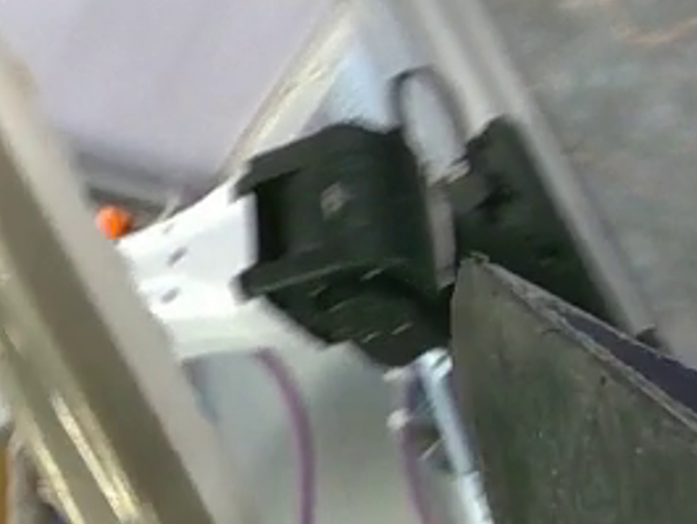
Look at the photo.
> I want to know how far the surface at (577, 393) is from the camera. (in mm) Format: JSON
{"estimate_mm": 113}
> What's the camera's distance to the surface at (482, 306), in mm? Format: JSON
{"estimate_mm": 140}
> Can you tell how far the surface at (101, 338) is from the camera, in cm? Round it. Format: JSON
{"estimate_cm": 14}
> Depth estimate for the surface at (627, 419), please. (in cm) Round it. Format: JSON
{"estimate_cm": 10}
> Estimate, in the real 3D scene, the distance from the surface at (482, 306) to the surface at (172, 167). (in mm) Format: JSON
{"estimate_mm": 742}
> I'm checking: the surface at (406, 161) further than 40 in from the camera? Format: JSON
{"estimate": false}
